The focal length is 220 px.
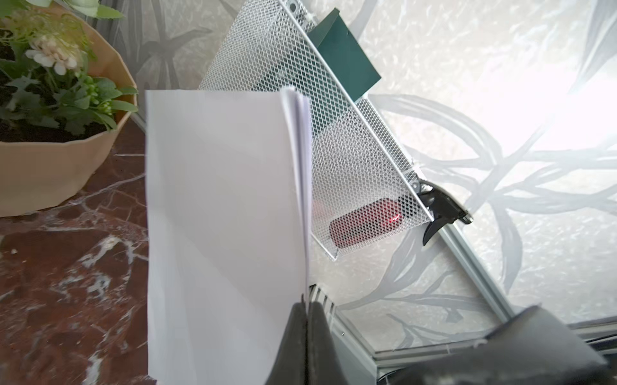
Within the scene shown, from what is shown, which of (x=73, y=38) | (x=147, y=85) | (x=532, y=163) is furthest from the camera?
(x=147, y=85)

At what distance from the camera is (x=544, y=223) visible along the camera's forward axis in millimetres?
362

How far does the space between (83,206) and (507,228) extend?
0.699m

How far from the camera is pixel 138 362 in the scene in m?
0.297

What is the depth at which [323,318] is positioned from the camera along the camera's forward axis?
0.270 feet

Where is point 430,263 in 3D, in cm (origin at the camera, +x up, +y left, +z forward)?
(-14.6, -26.5, 46.5)

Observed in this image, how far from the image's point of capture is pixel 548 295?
1.355ft

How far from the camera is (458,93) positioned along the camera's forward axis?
0.324 m

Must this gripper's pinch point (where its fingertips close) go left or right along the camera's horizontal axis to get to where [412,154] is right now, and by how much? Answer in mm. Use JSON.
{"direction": "right", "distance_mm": 184}

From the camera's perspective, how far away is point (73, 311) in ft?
0.907

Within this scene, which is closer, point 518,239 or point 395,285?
point 518,239

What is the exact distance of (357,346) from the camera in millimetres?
613

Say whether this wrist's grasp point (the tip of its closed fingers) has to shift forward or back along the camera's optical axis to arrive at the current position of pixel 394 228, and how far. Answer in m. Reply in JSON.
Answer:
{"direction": "forward", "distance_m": 0.217}

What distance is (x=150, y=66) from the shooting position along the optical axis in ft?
1.507

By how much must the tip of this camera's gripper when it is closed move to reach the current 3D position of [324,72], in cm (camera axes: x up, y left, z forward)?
(18.2, -2.0, 16.0)

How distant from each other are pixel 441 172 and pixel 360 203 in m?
0.171

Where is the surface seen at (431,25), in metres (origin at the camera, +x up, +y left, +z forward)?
(0.216, -0.172, 0.300)

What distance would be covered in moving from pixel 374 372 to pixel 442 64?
719mm

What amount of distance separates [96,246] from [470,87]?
593 millimetres

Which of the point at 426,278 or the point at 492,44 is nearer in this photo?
the point at 492,44

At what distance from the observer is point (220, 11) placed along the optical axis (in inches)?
14.63

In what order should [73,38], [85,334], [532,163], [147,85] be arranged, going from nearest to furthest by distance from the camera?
[73,38] → [85,334] → [532,163] → [147,85]

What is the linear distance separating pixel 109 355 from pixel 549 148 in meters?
0.667

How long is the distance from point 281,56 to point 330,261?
1.447 feet

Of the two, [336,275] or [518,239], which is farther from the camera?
[336,275]

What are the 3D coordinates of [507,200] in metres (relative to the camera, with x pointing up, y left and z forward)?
(-0.014, -0.336, 0.364)

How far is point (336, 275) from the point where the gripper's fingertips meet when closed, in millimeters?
504
